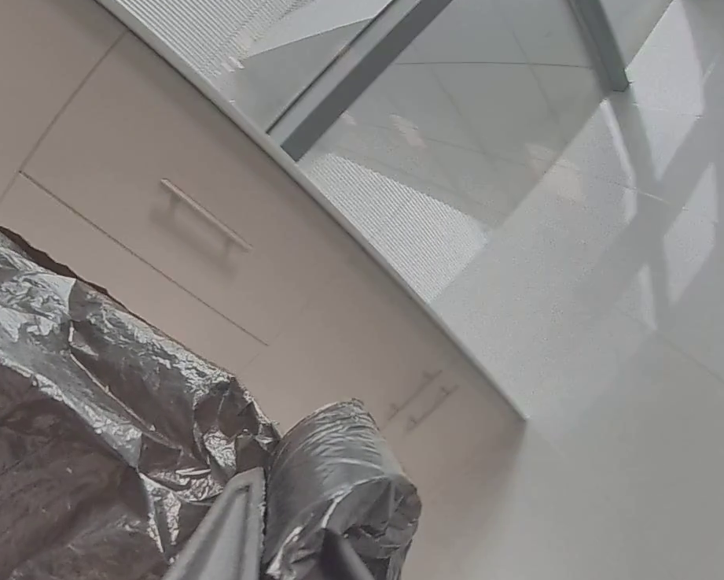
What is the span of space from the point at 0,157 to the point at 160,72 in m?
0.23

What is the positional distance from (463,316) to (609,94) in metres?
1.14

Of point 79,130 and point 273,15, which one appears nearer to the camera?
point 79,130

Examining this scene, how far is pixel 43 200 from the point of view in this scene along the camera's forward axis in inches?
15.73

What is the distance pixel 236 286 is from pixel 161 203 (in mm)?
165

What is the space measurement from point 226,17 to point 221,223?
0.63m

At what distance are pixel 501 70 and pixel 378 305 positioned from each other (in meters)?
0.99

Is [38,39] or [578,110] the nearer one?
[38,39]

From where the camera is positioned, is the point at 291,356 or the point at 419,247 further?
the point at 419,247

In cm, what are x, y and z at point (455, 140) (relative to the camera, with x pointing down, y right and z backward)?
(-46.4, 30.7, -125.7)

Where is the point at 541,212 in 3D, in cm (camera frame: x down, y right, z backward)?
(-27.7, 67.0, -148.2)

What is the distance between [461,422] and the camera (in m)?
1.00

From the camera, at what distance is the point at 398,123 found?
44.33 inches

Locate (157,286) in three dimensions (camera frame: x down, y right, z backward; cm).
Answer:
(-0.4, -28.5, -52.3)

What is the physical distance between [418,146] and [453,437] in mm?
815

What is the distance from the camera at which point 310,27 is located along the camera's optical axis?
35.65 inches

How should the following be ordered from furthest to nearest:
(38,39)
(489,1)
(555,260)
1. (555,260)
2. (489,1)
3. (38,39)

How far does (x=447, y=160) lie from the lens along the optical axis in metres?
1.28

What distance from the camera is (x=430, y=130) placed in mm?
1190

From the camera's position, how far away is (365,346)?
0.74 m

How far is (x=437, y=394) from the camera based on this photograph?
906mm

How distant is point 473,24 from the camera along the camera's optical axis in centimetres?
109.5

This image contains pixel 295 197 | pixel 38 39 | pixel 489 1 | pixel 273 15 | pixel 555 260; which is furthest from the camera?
pixel 555 260
